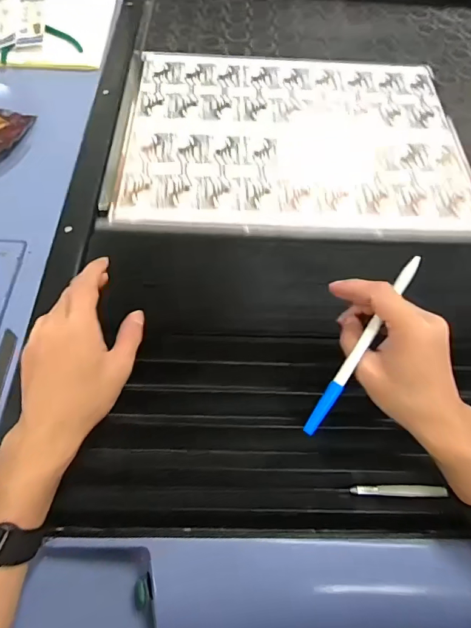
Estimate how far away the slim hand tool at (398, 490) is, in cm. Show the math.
Opposite edges: (349, 490), (448, 492)
Actual size across the view ≈ 9.0 cm
Apparent size = √((448 - 349)² + (492 - 490)²) = 99 px
Focal length ≈ 410 px
Distance from the camera = focal length × actual size / apparent size = 410 × 9.0 / 99 = 37.3 cm
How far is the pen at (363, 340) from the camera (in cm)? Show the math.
Opposite edges: (419, 256), (306, 435)
Actual size across the view ≈ 17.3 cm
Apparent size = √((419 - 306)² + (435 - 256)²) = 212 px
Distance from the camera = focal length × actual size / apparent size = 410 × 17.3 / 212 = 33.5 cm
